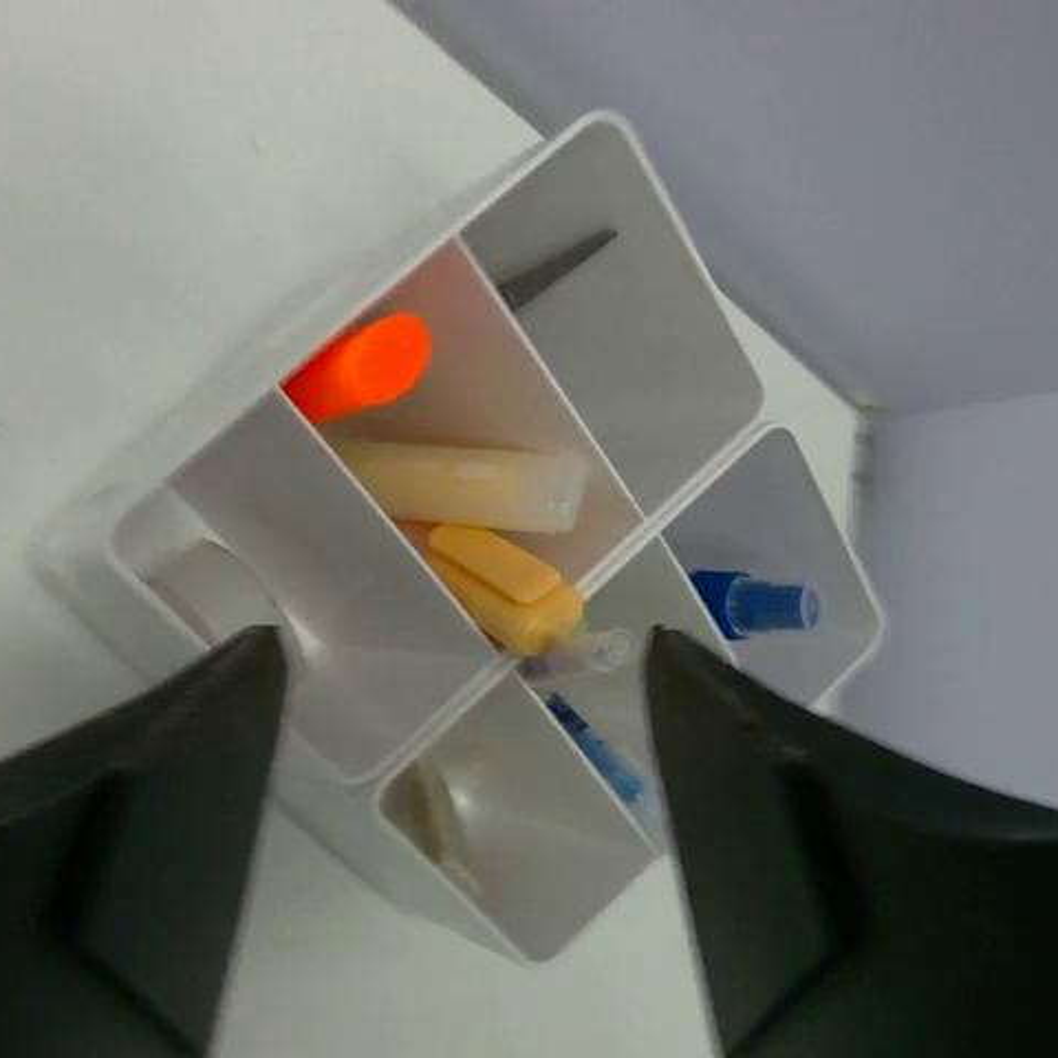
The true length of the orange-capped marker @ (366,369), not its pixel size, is 3 cm.
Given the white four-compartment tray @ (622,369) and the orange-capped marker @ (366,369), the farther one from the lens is the white four-compartment tray.
